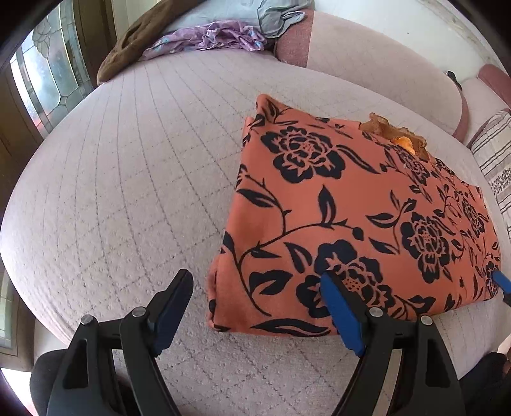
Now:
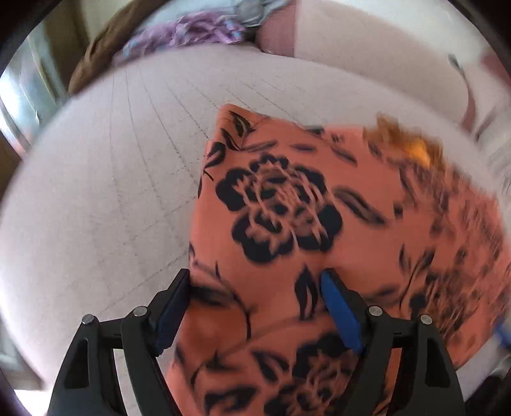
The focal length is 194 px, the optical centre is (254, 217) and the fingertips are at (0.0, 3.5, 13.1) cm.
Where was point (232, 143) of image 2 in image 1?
[268, 118]
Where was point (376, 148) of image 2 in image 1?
[368, 135]
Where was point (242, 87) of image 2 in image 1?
[266, 87]
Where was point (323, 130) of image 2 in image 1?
[329, 121]
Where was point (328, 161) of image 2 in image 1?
[333, 135]
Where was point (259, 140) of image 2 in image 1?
[285, 120]
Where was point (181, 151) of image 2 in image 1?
[223, 124]
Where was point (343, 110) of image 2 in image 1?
[345, 111]
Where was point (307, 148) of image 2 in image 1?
[318, 127]
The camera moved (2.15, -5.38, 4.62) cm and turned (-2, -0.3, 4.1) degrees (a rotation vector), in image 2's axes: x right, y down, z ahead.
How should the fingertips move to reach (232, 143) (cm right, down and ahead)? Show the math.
Match in image 1: (268, 118)
Lens distortion: too large to triangulate
Depth by eye: about 13.7 cm
Right of the camera: about -1.7 cm
Down from the camera: about -5.5 cm
From the fingertips = (right, down, depth) - fingertips = (-1.7, -5.5, 13.7) - (0.0, 3.5, 13.1) = (-1.7, -9.0, 0.6) cm
Would the fingertips close on that exact spot? no
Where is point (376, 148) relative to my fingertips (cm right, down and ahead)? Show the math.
Match in image 1: (368, 135)
Lens distortion: too large to triangulate
Depth by eye: about 15.7 cm
Right of the camera: about 12.1 cm
Down from the camera: about -6.9 cm
From the fingertips = (right, down, depth) - fingertips = (12.1, -6.9, 15.7) - (0.0, 3.5, 13.1) = (12.1, -10.4, 2.6) cm
Would the fingertips close on that exact spot? no
